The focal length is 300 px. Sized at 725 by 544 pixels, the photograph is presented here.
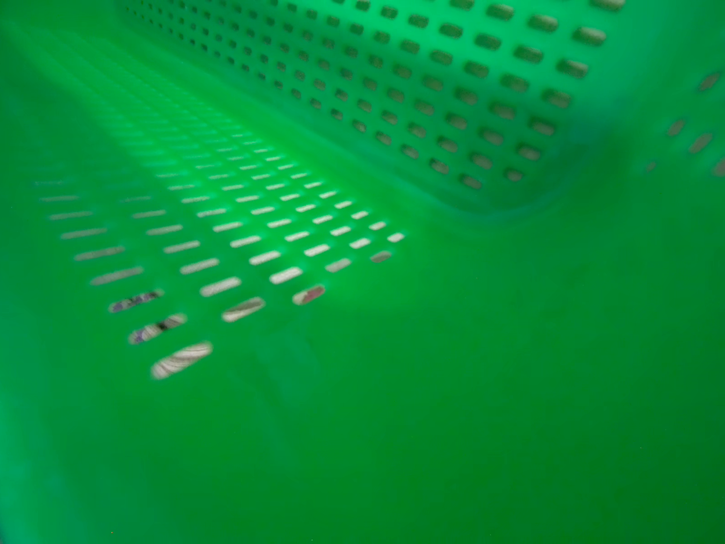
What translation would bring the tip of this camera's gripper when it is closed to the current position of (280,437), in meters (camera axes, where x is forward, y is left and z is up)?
(-0.047, 0.019, 0.026)

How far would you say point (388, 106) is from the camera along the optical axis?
0.447 feet

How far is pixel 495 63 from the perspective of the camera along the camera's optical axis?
0.351 ft

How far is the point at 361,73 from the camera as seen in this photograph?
0.456ft

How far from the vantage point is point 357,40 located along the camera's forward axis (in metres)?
0.137

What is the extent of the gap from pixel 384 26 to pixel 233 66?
105 millimetres

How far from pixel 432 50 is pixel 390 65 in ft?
0.065

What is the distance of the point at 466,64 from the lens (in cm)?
11.3

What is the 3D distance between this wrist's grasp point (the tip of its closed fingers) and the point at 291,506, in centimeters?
5.9

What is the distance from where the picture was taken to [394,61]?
0.425 feet

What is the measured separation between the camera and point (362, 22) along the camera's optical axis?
0.134 m

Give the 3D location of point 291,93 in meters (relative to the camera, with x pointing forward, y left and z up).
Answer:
(0.165, 0.038, 0.089)

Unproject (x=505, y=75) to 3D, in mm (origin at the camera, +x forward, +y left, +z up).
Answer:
(106, -52, 66)

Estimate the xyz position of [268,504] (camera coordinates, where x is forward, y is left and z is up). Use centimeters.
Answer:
(4.2, 1.3, -2.9)

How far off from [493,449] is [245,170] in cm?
15.3

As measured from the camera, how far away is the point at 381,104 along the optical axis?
0.138 m

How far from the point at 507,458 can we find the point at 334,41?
0.548ft

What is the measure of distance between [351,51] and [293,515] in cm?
15.9

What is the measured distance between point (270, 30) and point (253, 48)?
1.6 centimetres

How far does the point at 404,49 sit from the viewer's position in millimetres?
126
